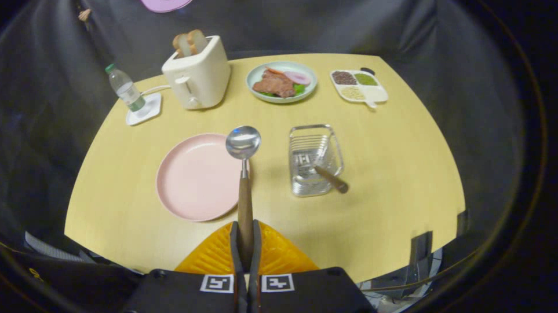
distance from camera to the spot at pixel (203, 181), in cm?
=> 37.0
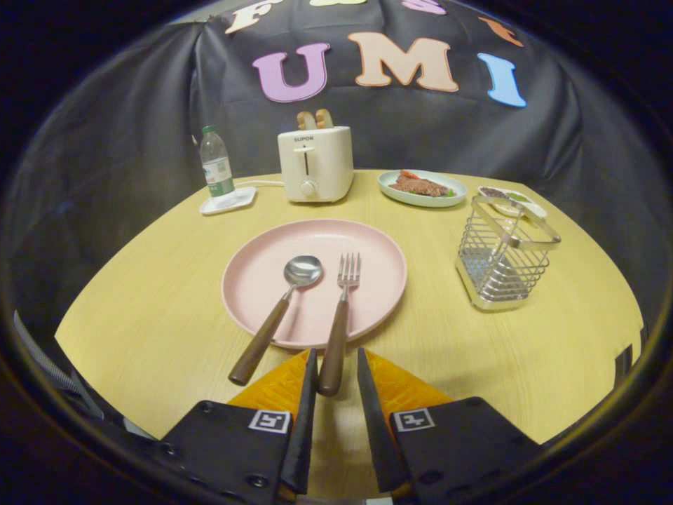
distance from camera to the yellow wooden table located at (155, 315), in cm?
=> 22.6
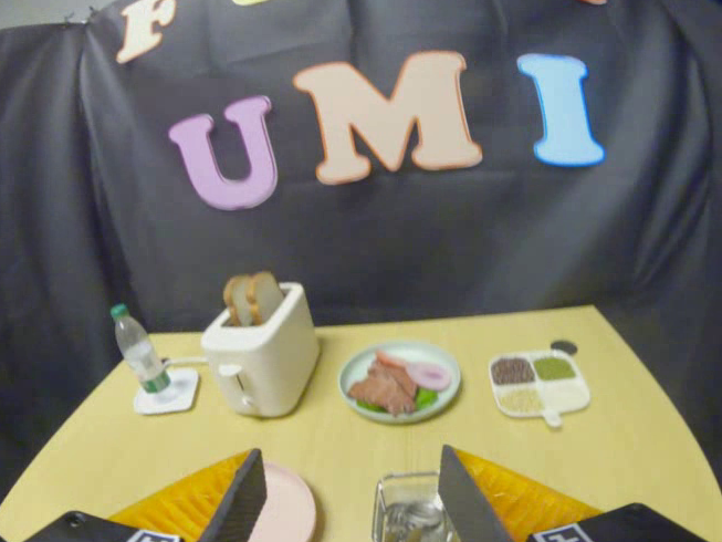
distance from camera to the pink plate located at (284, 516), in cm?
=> 34.3
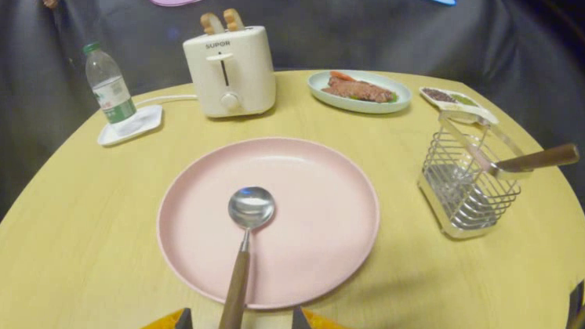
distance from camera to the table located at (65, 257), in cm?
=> 19.9
